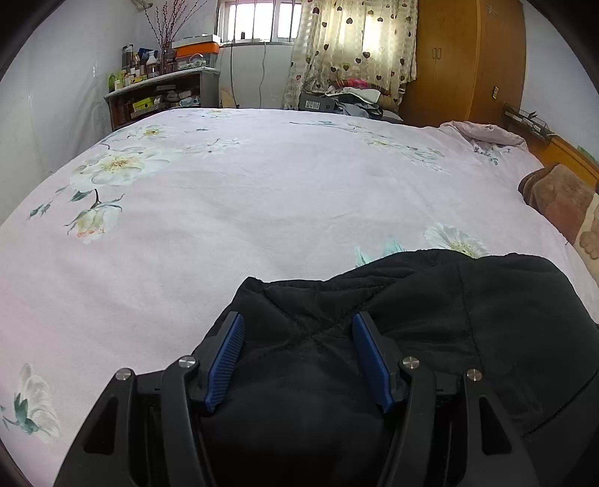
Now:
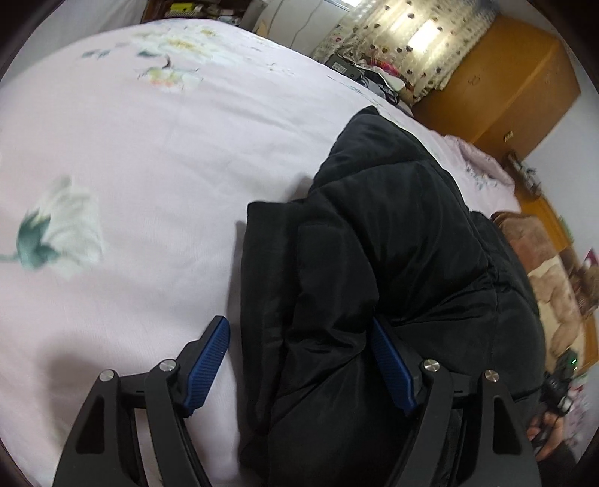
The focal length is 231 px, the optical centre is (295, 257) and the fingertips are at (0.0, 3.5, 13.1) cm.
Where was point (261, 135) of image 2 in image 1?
[175, 261]
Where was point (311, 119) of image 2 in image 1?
[249, 199]
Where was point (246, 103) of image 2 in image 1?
[165, 220]
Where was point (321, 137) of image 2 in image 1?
[262, 220]
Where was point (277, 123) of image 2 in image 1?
[201, 230]
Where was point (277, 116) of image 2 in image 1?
[202, 220]
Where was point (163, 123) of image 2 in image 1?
[81, 287]
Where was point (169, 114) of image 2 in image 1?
[87, 272]
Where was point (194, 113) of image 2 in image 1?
[109, 261]
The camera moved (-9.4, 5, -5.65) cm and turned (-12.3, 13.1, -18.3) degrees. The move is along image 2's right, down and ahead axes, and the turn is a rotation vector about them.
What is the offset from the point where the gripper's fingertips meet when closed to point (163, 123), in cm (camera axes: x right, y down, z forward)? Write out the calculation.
Match in image 1: (81, 287)
Lens distortion: too large to triangulate
Estimated depth: about 13.8 cm
Right of the camera: about -10.5 cm
Down from the camera: about -10.6 cm
Offset = (right, down, depth) - fingertips = (-10.5, -10.6, 13.8) - (0.0, 3.5, 13.1) = (-10.5, -14.1, 0.7) cm
If I closed now, would that point be between the fingertips? no
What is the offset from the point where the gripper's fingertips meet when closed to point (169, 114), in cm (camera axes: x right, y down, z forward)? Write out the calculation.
Match in image 1: (87, 272)
Lens distortion: too large to triangulate
Estimated depth: about 14.5 cm
Right of the camera: about -10.7 cm
Down from the camera: about -12.1 cm
Offset = (right, down, depth) - fingertips = (-10.7, -12.1, 14.5) - (0.0, 3.5, 13.1) = (-10.7, -15.6, 1.4) cm
If I closed now, would that point be between the fingertips? no
